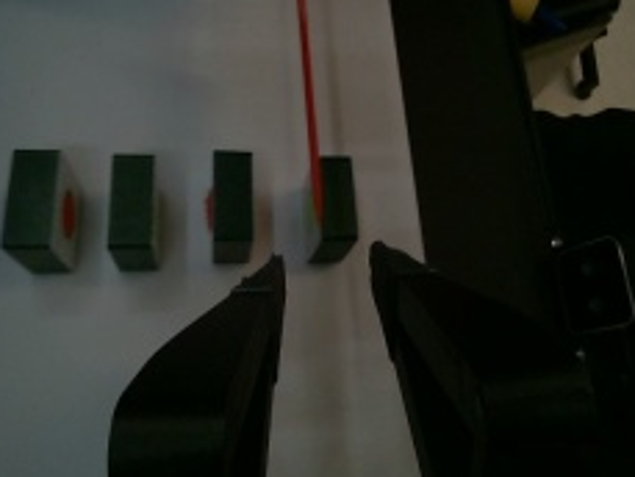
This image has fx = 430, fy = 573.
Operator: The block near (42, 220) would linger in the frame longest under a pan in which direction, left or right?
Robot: Left
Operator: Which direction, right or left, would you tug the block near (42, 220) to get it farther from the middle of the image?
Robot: Left
